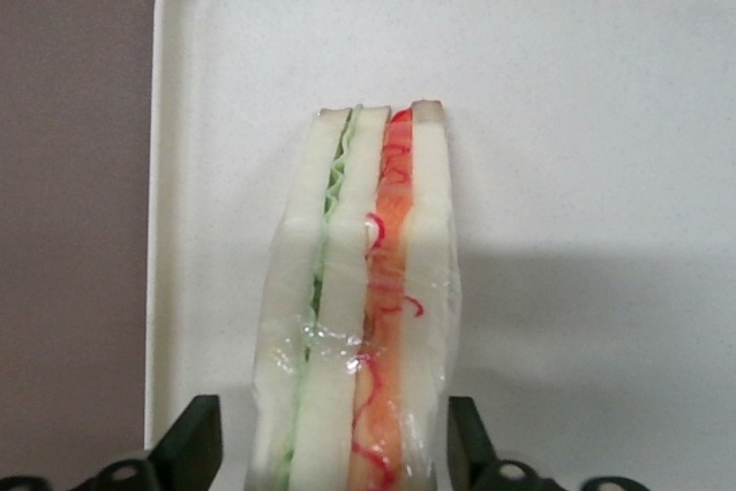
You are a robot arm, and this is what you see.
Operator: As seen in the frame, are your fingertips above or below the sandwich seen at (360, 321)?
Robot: below
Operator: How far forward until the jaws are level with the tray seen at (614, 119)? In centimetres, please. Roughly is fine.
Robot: roughly 5 cm
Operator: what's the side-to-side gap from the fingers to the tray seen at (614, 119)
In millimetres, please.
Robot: 102 mm right
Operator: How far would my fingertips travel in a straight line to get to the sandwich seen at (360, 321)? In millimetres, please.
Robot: roughly 46 mm
